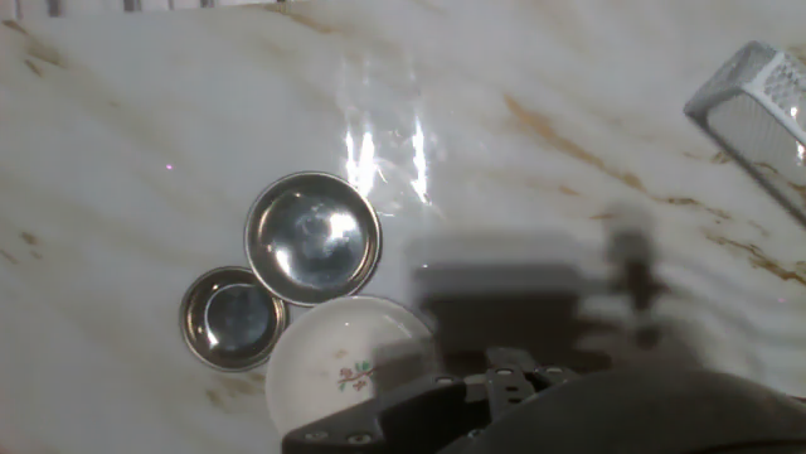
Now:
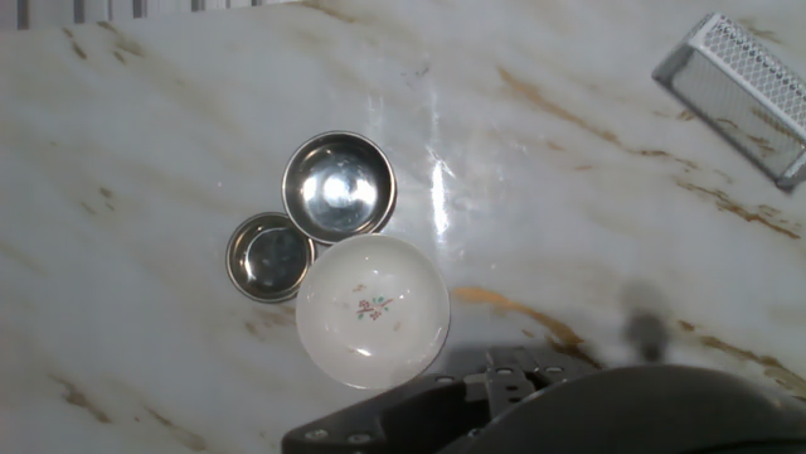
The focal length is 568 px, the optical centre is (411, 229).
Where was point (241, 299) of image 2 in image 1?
[201, 368]
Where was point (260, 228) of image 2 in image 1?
[217, 285]
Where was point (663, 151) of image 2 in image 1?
[692, 199]
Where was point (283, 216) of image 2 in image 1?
[246, 270]
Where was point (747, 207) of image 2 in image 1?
[783, 264]
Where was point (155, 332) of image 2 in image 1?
[99, 403]
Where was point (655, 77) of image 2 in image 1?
[688, 113]
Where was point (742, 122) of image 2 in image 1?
[783, 167]
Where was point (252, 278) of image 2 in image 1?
[213, 343]
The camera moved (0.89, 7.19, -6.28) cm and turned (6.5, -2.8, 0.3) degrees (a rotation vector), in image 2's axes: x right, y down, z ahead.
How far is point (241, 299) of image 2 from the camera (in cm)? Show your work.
In image 1: (201, 368)
Lens distortion: small
With the camera's turn undone = (201, 368) rotated by (-6.5, 2.8, -0.3) degrees = (226, 437)
Shift in y = 437 - 299 = 138 px
Pixels from centre = 437 - 229 = 208 px
Depth = (focal length * move down - pixels from centre * move ahead) / shift = (568 * 7.19 - 208 * (-6.28)) / 138 = (4083.92 - (-1306.24)) / 138 = 5390.16 / 138 = 39.1 cm
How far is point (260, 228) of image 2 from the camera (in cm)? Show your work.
In image 1: (217, 285)
Lens distortion: small
With the camera's turn undone = (217, 285) rotated by (-6.5, 2.8, -0.3) degrees = (245, 351)
Shift in y = 351 - 228 = 123 px
Pixels from centre = 351 - 229 = 122 px
Depth = (focal length * move down - pixels from centre * move ahead) / shift = (568 * 7.19 - 122 * (-6.28)) / 123 = (4083.92 - (-766.16)) / 123 = 4850.08 / 123 = 39.4 cm
